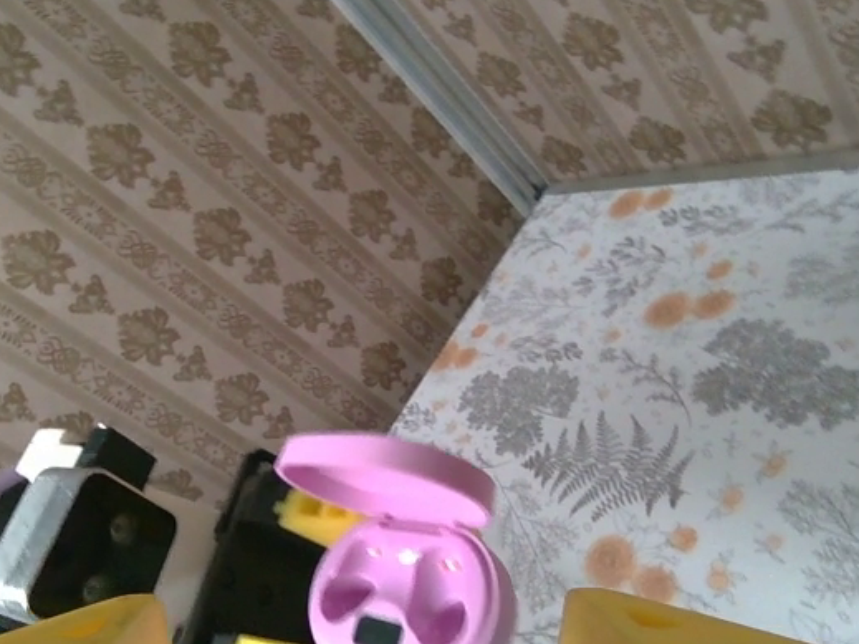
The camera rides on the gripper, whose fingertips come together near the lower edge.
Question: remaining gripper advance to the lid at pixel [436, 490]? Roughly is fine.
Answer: 6 centimeters

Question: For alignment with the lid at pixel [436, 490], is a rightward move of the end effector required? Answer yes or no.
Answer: yes

